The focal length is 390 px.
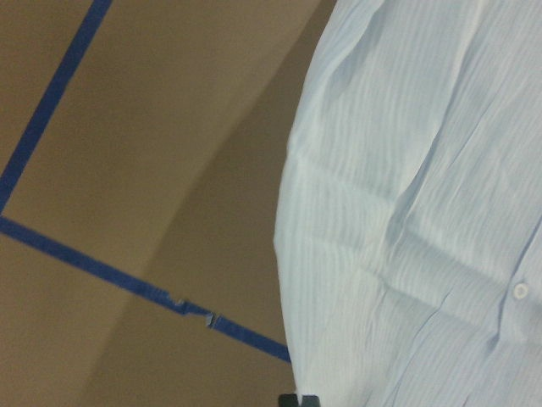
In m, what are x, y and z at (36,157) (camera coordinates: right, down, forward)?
(-0.150, -0.031, 0.252)

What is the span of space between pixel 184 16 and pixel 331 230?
172 mm

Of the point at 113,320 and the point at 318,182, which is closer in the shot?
the point at 318,182

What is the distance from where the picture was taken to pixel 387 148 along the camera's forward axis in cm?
25.4

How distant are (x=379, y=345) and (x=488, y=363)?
8.8 cm

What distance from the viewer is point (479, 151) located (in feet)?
0.899

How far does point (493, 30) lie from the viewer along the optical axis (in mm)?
270

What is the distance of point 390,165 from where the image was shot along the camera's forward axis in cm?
25.7

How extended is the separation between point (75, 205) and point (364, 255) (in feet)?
0.626

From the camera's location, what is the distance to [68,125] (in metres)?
0.254

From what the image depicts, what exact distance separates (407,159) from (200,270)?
0.522 feet

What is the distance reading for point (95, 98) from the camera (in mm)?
256

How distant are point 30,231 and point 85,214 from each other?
1.35 inches

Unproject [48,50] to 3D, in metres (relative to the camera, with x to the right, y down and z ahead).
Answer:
(-0.141, -0.099, 0.249)

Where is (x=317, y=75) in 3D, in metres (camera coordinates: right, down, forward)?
(0.028, -0.080, 0.242)

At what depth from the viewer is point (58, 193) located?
0.838 feet

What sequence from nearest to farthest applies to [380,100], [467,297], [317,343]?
[317,343], [380,100], [467,297]

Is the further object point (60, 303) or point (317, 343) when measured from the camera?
point (60, 303)

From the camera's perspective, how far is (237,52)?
27.1 centimetres

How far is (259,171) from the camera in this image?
0.275 meters

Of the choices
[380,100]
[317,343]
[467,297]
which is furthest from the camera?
[467,297]

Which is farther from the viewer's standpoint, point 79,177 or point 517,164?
point 517,164

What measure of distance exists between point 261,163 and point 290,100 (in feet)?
0.161
